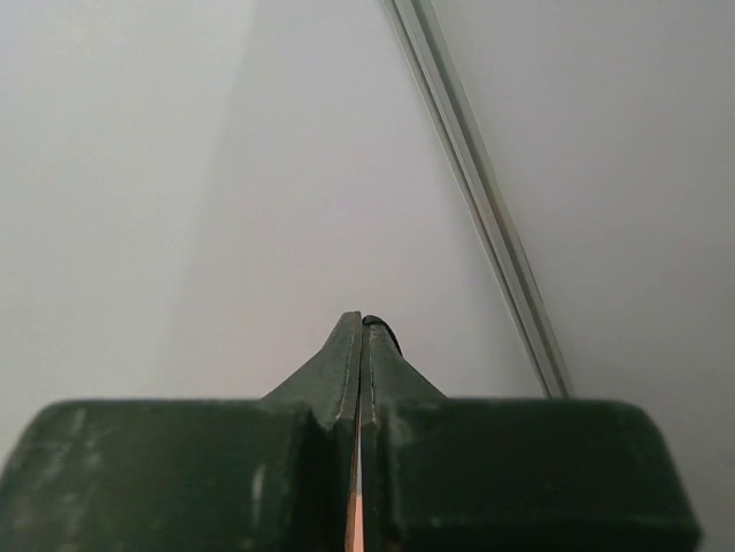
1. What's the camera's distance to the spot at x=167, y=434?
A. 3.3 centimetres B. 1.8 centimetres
A
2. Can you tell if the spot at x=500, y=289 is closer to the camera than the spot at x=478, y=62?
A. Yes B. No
B
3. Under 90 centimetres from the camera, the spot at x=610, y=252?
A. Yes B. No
A
